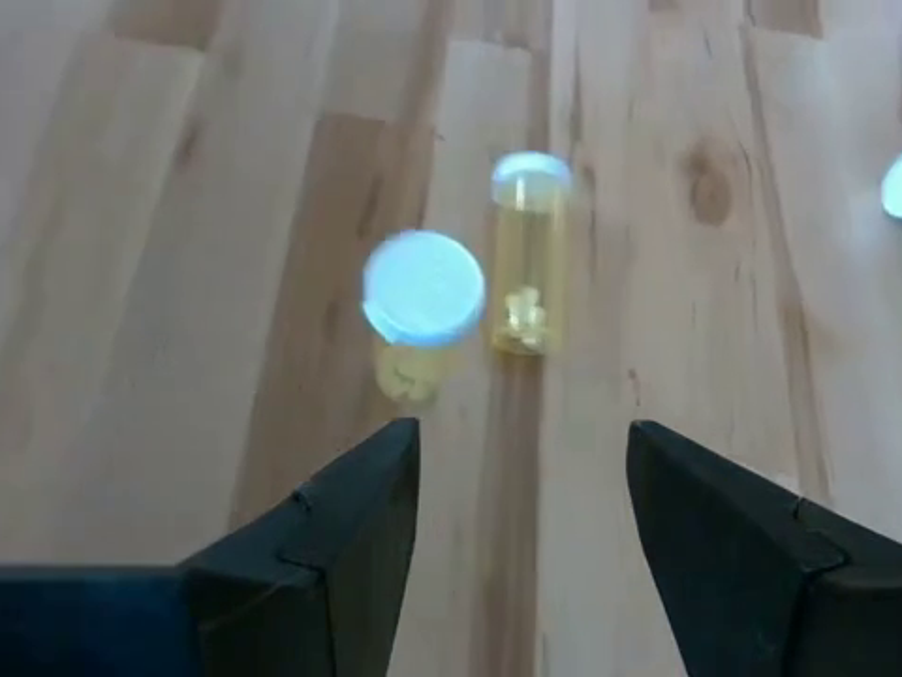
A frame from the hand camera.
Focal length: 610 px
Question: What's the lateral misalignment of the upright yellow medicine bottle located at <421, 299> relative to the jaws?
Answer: Left 23 millimeters.

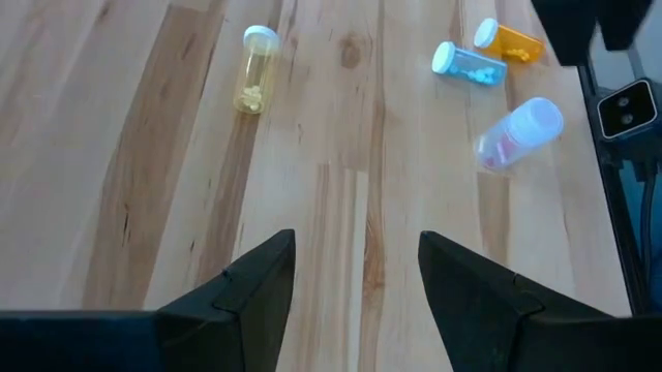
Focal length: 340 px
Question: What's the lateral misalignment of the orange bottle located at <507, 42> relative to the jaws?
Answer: Right 157 millimeters.

